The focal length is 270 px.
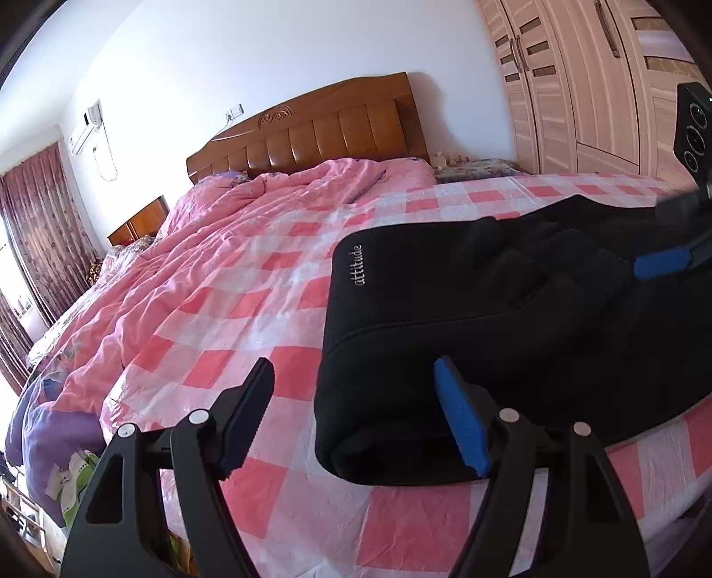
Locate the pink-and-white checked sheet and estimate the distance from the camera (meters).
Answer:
(249, 311), 0.320 meters

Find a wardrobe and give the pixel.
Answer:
(592,89)

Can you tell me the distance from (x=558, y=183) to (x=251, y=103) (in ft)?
6.41

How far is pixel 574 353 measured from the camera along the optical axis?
107 millimetres

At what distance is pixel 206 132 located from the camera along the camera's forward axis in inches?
65.62

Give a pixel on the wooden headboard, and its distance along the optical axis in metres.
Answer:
[312,134], 1.485 metres

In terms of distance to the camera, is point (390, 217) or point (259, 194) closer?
point (390, 217)

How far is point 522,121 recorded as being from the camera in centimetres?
113.4

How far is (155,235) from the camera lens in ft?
7.62

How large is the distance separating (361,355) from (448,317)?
0.05 metres

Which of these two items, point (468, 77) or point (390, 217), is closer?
point (390, 217)

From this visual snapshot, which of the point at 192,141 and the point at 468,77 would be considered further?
the point at 192,141

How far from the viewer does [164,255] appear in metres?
0.93

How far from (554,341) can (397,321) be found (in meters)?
0.09

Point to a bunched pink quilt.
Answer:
(187, 249)

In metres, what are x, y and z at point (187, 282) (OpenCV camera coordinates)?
(-0.359, -0.023, 0.514)

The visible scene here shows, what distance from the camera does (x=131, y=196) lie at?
2.12m

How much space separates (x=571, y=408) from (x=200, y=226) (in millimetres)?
1247

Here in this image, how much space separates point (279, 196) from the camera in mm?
1141

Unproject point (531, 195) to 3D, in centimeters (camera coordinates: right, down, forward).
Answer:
(29.2, -16.1, 36.4)

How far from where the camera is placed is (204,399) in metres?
0.21
